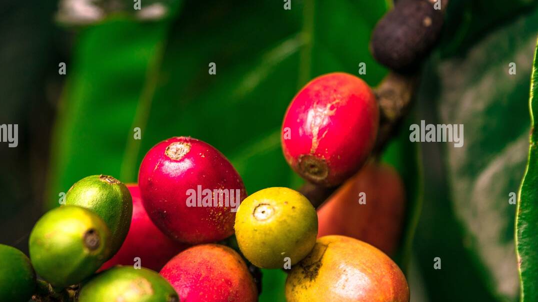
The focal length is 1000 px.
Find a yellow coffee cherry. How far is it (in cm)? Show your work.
Position in the image: (275, 227)
Opposite edges: (240, 250), (312, 205)
Size in the image = sqrt((312 - 240)^2 + (250 - 205)^2) = 85 px
Physical size: about 1.1 cm
Distance from the camera = focal length * physical size / size in the image = 1000 * 1.1 / 85 = 12.9 cm
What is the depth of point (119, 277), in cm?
11.4
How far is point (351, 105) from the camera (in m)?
0.14
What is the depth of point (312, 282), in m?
0.13
